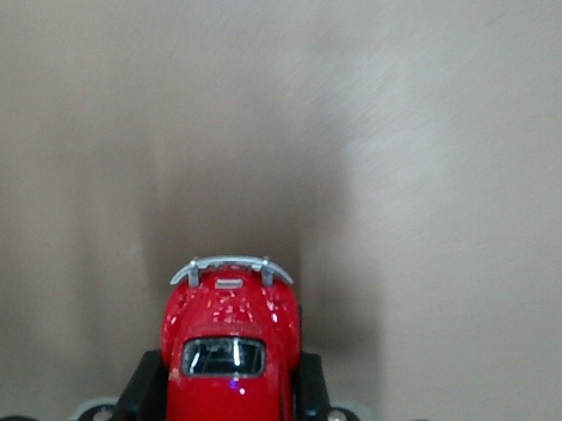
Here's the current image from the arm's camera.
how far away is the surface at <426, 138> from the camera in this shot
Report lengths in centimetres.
17.2
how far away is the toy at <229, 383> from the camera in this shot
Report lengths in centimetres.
12.9
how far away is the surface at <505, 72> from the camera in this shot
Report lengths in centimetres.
16.9
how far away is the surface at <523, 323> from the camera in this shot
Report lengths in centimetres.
18.0
